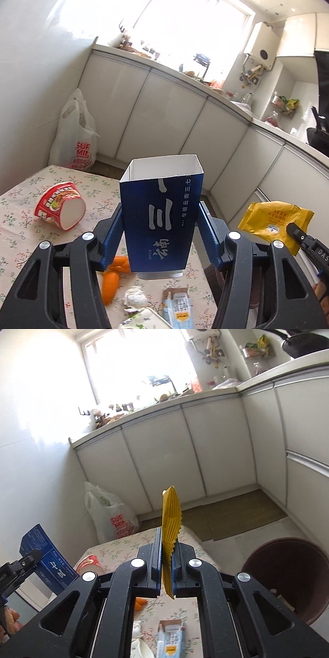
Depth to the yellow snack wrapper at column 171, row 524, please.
9.5 cm
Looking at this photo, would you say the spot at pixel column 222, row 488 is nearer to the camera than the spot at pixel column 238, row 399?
No
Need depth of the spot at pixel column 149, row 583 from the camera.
6.8 cm
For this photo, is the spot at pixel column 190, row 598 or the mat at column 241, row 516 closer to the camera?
The spot at pixel column 190, row 598
